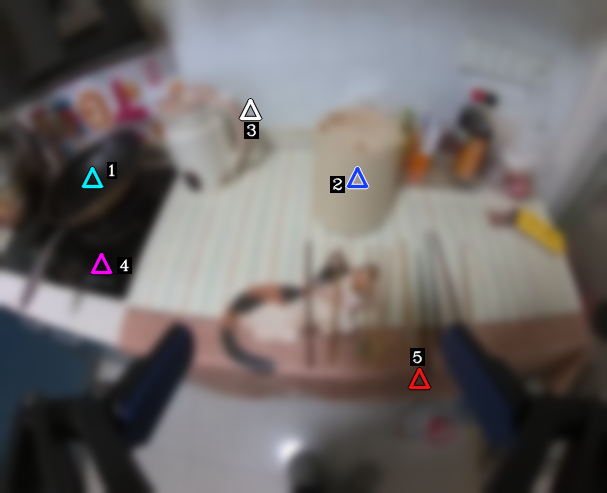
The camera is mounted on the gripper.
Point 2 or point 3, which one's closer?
Point 2

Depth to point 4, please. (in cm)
Roughly 57.6 centimeters

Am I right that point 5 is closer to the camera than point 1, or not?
Yes

